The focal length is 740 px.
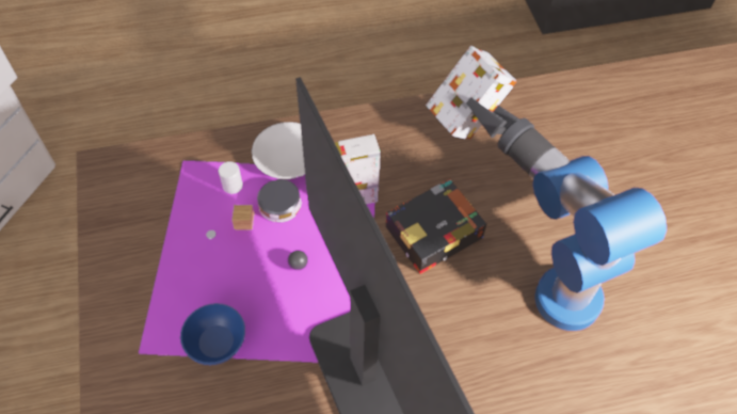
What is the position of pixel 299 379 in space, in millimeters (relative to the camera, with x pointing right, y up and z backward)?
(-121, -301, -1298)

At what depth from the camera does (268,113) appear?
2546 millimetres

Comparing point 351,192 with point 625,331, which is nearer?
point 351,192

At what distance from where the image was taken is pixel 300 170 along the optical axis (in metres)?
1.53

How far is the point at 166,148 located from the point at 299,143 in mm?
279

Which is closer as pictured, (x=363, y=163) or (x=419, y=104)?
(x=363, y=163)

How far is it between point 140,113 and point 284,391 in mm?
1542

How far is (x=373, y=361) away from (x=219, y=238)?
16.90 inches

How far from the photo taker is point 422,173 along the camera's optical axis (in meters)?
1.54

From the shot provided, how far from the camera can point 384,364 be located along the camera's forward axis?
116.6cm

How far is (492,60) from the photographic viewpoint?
1.44 m

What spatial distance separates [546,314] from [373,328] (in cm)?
41.1

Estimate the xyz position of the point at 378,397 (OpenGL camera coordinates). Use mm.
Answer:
(17, -326, -1271)

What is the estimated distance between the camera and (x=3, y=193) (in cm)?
222.3

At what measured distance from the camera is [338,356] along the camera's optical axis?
1.31 meters

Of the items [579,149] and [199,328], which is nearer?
[199,328]

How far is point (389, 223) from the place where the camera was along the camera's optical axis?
4.697 ft
